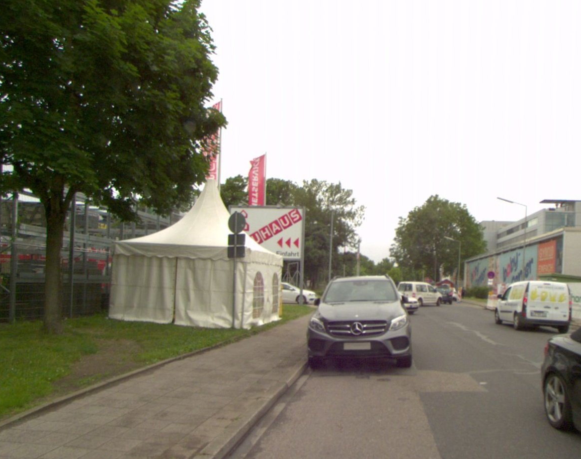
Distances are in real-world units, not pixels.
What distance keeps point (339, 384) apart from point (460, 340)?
260 inches

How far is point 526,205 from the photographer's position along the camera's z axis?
114 ft

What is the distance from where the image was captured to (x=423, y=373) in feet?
26.4

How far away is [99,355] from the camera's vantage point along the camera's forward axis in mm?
8988

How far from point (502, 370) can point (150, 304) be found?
382 inches

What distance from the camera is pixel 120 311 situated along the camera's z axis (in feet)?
44.8

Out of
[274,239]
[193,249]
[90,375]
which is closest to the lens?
[90,375]

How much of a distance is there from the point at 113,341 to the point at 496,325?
1435 cm

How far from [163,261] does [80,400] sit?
7860mm

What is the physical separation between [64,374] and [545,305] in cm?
1344

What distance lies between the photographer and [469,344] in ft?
37.8

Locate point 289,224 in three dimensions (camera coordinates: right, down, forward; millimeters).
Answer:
(102, -163, 25099)

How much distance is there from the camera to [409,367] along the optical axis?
25.1 ft

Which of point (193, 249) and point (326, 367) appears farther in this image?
point (193, 249)

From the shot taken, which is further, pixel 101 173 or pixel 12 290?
pixel 12 290

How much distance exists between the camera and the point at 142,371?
757 cm

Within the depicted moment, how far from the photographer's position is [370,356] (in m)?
7.13

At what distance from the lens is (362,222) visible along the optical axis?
77544 mm

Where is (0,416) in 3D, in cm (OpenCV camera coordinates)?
(-309, 205, 510)

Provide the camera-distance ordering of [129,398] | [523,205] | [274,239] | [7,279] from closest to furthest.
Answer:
[129,398] < [7,279] < [274,239] < [523,205]

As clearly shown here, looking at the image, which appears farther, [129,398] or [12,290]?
[12,290]

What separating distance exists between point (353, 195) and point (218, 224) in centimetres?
6096

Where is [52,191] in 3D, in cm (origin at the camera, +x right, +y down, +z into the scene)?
(-447, -65, 952)
